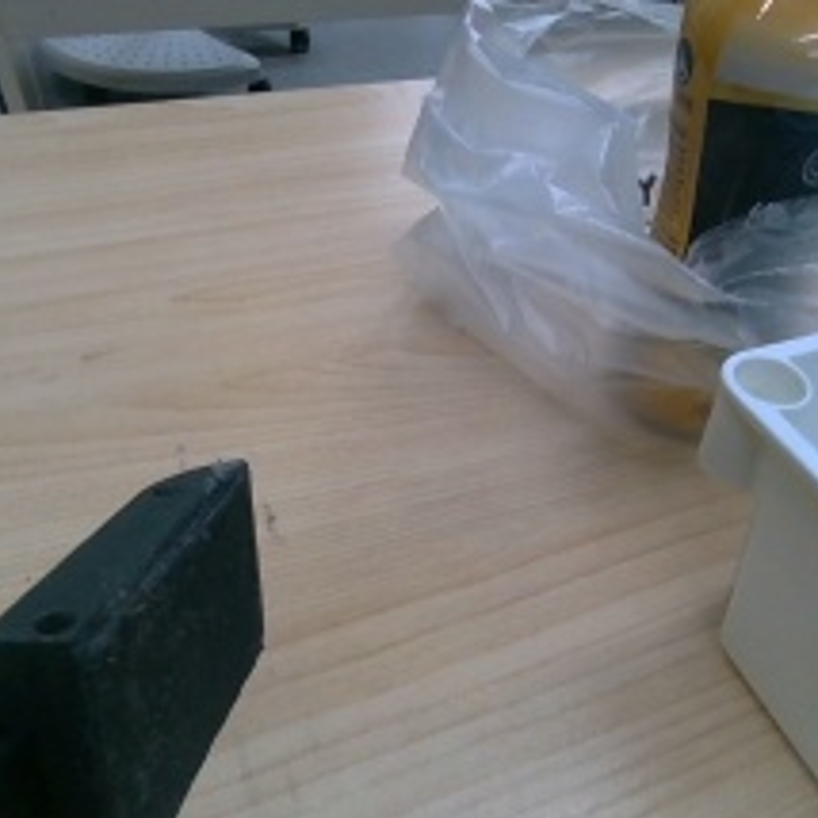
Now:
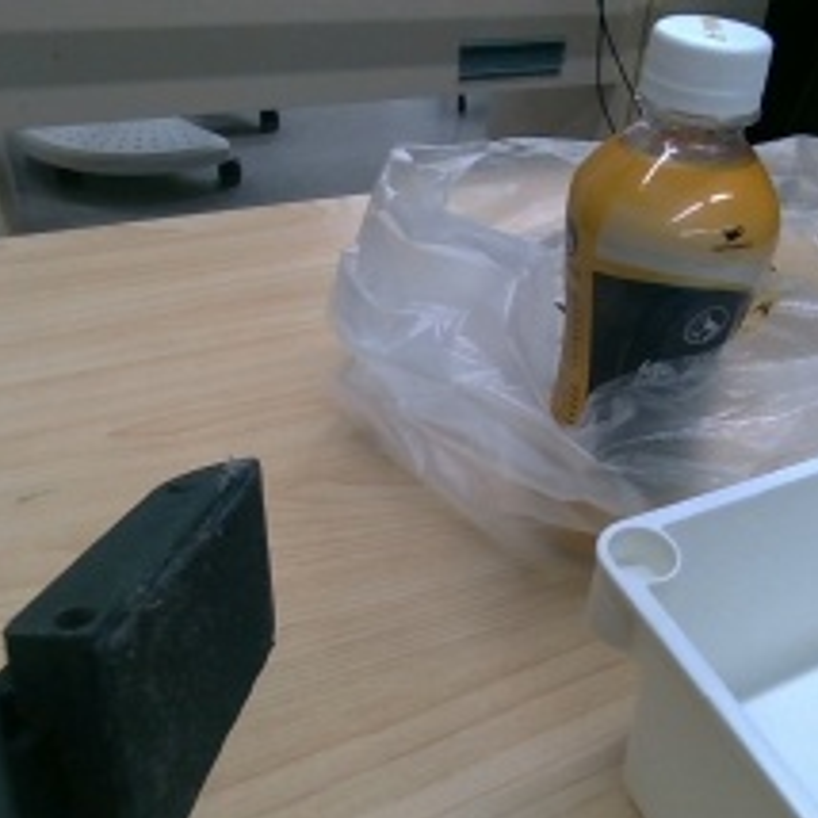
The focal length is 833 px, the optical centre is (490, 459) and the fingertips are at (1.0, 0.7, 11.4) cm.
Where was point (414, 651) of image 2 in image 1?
[497, 512]
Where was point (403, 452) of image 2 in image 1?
[485, 311]
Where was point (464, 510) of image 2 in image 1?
[547, 375]
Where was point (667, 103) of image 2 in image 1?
out of view
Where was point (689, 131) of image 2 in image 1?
out of view
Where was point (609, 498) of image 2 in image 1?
[725, 336]
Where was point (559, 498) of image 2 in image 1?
[668, 337]
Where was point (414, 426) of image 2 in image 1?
[505, 272]
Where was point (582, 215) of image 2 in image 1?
[699, 39]
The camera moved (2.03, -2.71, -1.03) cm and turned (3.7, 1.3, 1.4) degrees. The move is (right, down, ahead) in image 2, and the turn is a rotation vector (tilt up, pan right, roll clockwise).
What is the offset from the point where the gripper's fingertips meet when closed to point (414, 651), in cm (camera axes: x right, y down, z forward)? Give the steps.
Same point in image 1: (497, 512)
Lens distortion: small
Corrected for the turn = (497, 512) rotated by (-3.7, -1.3, -1.4) degrees = (480, 566)
Disparity in y = 566 - 651 = -85 px
Pixels from centre = 566 - 459 = 107 px
Depth = (focal length * move down - pixels from centre * move ahead) / disparity = (833 * (-2.71) - 107 * (-1.03)) / (-85) = (-2257.43 - (-110.21)) / (-85) = -2147.22 / (-85) = 25.3 cm
Right of the camera = (x - centre x) * depth / focal length = (414 - 490) * 25.3 / 833 = -2.3 cm
Down from the camera = (y - centre y) * depth / focal length = (651 - 459) * 25.3 / 833 = 5.8 cm
Offset = (right, down, depth) - fingertips = (-2.3, 5.8, 25.3) - (1.0, 0.7, 11.4) = (-3.3, 5.1, 13.9) cm
Would the fingertips close on that exact spot? no
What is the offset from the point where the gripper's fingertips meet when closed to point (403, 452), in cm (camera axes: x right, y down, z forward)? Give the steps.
Same point in image 1: (485, 311)
Lens distortion: small
Corrected for the turn = (485, 311) rotated by (-3.7, -1.3, -1.4) degrees = (463, 366)
Disparity in y = 366 - 452 = -86 px
Pixels from centre = 366 - 459 = -93 px
Depth = (focal length * move down - pixels from centre * move ahead) / disparity = (833 * (-2.71) - (-93) * (-1.03)) / (-86) = (-2257.43 - 95.79) / (-86) = -2353.22 / (-86) = 27.4 cm
Right of the camera = (x - centre x) * depth / focal length = (403 - 490) * 27.4 / 833 = -2.9 cm
Down from the camera = (y - centre y) * depth / focal length = (452 - 459) * 27.4 / 833 = -0.2 cm
Offset = (right, down, depth) - fingertips = (-2.9, -0.2, 27.4) - (1.0, 0.7, 11.4) = (-3.9, -0.9, 16.0) cm
Would the fingertips close on that exact spot? no
